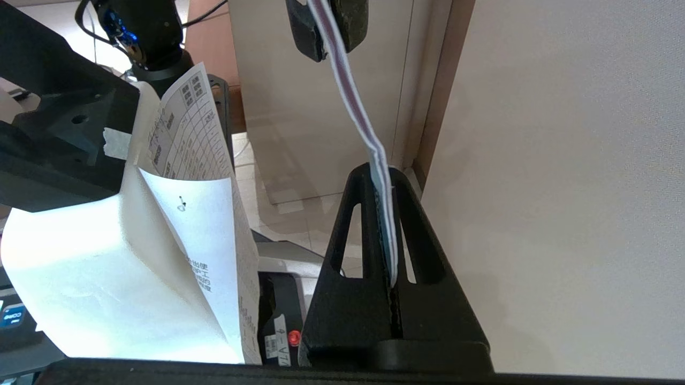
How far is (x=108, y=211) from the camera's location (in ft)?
0.551

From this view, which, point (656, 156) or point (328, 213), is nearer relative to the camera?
point (656, 156)

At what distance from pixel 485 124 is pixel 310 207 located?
0.740 meters

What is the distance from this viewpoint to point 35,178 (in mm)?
147

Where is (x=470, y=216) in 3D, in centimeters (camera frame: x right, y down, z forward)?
(21.2, 4.2, 56.7)

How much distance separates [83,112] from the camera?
17.9cm

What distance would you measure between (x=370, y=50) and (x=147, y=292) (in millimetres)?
734

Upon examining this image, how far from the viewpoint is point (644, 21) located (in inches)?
9.78

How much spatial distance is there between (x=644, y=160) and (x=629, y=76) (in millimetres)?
68

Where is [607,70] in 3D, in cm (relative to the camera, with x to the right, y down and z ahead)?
(21.9, -9.9, 28.2)

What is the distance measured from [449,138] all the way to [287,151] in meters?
0.518

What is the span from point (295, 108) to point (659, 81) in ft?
2.341

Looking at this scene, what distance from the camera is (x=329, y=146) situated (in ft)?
3.244

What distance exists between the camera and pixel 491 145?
0.455 m

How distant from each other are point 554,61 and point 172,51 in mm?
443

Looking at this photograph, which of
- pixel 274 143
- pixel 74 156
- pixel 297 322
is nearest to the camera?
pixel 74 156

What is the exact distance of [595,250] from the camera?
34.7 cm

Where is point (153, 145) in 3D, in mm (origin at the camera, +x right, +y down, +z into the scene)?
(-115, -28, 210)

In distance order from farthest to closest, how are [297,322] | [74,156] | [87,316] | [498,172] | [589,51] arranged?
[297,322] > [498,172] > [589,51] > [87,316] > [74,156]

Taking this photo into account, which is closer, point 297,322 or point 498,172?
point 498,172

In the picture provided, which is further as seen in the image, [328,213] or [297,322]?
[328,213]

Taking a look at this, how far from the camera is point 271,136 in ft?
2.977

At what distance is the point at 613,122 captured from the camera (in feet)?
0.949
